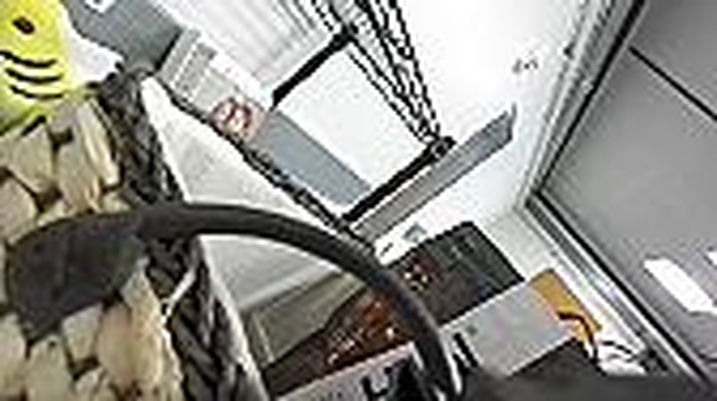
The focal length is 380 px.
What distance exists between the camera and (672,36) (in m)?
1.465

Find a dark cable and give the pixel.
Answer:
(288, 241)

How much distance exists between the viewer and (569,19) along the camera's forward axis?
4.130ft

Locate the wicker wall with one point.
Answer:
(83, 164)
